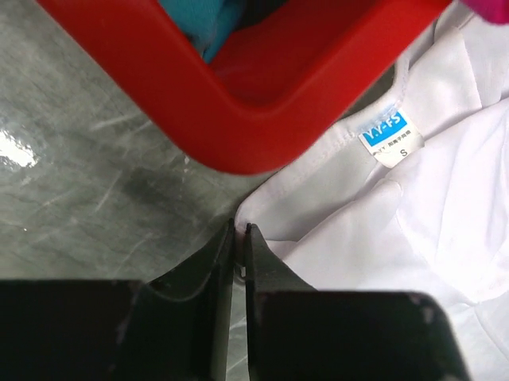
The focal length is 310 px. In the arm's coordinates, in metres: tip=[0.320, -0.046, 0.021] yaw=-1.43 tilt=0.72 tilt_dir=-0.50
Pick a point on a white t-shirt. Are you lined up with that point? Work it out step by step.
White t-shirt: at (354, 224)
Spot straight below the gripper: (231, 220)
Error right in the image ≈ 0.066 m
Error up in the image ≈ -0.008 m
Image right, in the arm's axes = (cos(yaw), sin(yaw)) = (cos(-1.43), sin(-1.43)) = (0.140, -0.990)
Image up, in the arm's axes = (-sin(yaw), cos(yaw)) = (0.990, 0.140)
Move = error right × image right + error up × image up = 0.066 × (0.140, -0.990) + (-0.008) × (0.990, 0.140) = (0.001, -0.066) m
Target = tip + move = (0.320, -0.046) + (0.001, -0.066) = (0.321, -0.112) m
Length of the move = √(0.001² + (-0.066)²) = 0.066 m
Lined up (within 0.02 m)? 0.066 ≥ 0.02, so no
